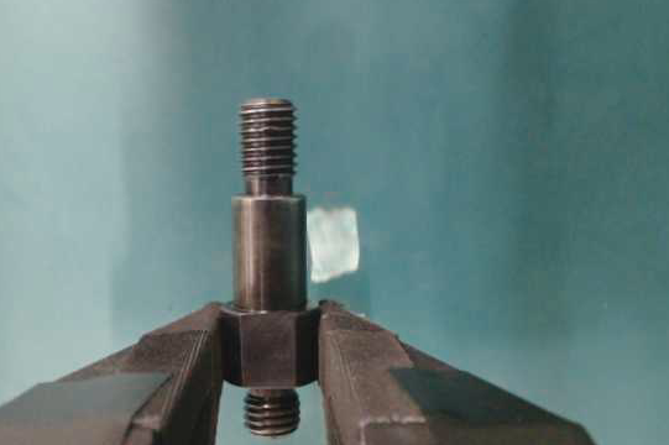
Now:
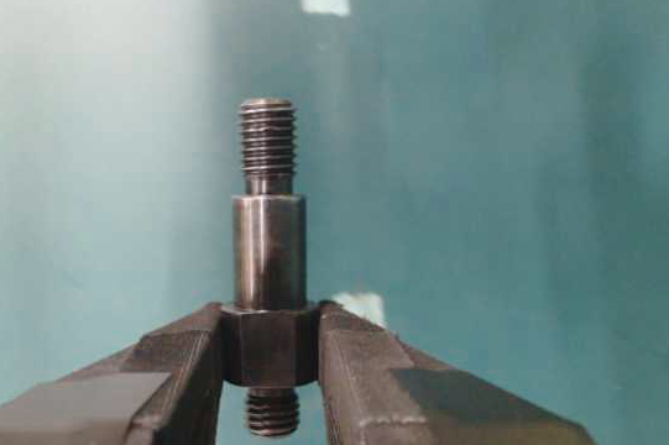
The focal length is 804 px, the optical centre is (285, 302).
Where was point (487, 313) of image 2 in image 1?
[461, 221]
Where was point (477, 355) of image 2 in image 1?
[449, 266]
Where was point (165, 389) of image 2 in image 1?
on the gripper
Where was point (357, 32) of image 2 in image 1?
out of view
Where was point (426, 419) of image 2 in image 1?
on the gripper
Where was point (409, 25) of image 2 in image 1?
out of view
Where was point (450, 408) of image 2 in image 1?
on the gripper
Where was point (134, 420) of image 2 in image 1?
on the gripper
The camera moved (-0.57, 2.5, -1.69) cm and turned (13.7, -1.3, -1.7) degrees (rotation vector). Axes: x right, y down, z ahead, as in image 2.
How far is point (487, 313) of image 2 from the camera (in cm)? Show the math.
In image 1: (461, 221)
Lens distortion: small
With the camera's turn undone = (461, 221) rotated by (-13.7, 1.3, 1.7) degrees = (481, 420)
Disparity in y = 420 - 313 = 107 px
Pixels from centre = 420 - 302 = 118 px
Depth = (focal length × move down - pixels from centre × move ahead) / disparity = (804 × 2.5 - 118 × (-1.69)) / 107 = (2010 - (-199.42)) / 107 = 2209.42 / 107 = 20.6 cm
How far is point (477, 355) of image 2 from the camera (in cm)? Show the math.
In image 1: (449, 266)
Lens distortion: small
With the camera's turn undone = (449, 266) rotated by (-13.7, 1.3, 1.7) degrees = (470, 466)
Disparity in y = 466 - 355 = 111 px
Pixels from centre = 466 - 302 = 164 px
Depth = (focal length × move down - pixels from centre × move ahead) / disparity = (804 × 2.5 - 164 × (-1.69)) / 111 = (2010 - (-277.16)) / 111 = 2287.16 / 111 = 20.6 cm
